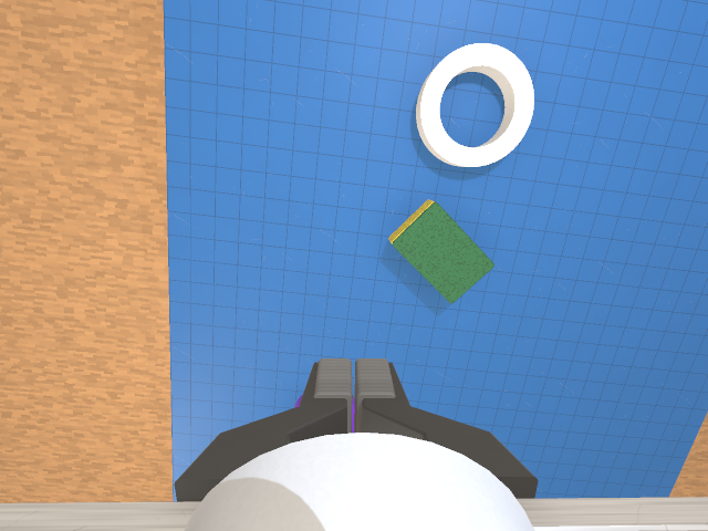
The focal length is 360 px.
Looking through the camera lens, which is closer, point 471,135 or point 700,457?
point 471,135

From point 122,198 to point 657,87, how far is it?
50.77 inches

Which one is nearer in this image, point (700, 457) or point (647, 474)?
point (647, 474)

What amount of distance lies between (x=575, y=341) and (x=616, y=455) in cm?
20.3

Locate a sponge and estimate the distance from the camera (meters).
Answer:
[440, 251], 0.383 meters

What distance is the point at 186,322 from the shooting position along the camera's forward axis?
436 millimetres

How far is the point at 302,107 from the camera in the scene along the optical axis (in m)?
0.374

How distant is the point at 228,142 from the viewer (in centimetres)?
38.1

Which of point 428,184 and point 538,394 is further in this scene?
point 538,394

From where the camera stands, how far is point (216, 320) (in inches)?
17.17

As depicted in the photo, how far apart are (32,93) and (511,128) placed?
1334mm

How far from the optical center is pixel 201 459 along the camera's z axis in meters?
0.066

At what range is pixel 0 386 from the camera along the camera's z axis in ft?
4.229

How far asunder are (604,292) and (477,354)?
0.173 metres

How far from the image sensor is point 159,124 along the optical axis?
1.065m

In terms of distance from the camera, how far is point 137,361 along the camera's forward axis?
127.6 centimetres

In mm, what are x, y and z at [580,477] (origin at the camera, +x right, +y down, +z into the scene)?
(330, 309, 518)

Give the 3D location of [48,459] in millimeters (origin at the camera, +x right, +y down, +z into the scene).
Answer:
(-1188, 754, 1381)
